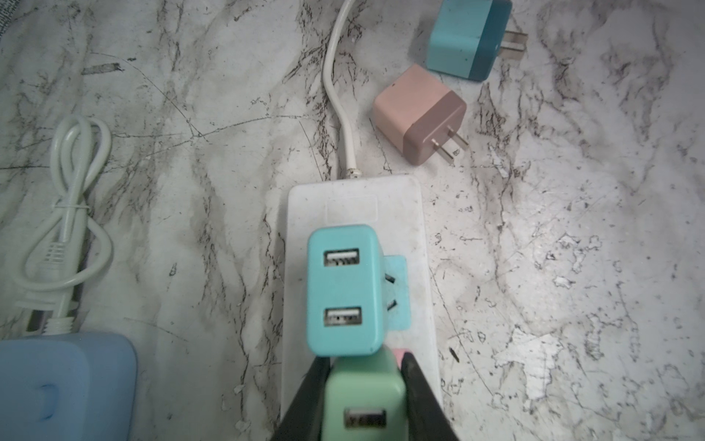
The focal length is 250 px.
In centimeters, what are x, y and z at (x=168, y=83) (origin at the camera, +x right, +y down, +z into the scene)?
(-15.4, -10.6, 19.7)

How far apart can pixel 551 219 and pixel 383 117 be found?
0.373 ft

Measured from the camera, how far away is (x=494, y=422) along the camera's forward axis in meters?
0.126

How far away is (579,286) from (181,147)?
27.1 centimetres

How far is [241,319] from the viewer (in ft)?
0.495

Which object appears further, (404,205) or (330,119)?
(330,119)

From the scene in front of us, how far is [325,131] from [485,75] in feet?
0.362

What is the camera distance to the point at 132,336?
0.510 ft

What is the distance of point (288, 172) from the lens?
169 mm

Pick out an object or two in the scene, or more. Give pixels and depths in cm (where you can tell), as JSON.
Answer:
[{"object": "teal plug", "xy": [342, 289]}, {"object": "mint green plug", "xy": [362, 389]}, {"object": "white power strip", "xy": [354, 198], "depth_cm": 14.0}]

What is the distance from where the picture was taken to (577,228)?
14.1 centimetres

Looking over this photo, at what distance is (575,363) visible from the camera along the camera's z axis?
128 mm

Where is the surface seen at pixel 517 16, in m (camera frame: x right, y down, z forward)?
(0.112, -0.139, 0.176)

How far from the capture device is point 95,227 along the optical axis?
17.3 centimetres

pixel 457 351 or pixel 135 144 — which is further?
pixel 135 144

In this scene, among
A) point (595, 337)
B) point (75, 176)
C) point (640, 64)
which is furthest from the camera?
point (75, 176)

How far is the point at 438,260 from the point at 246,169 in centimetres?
14.1

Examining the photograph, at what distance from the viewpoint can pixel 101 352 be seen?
0.135 meters
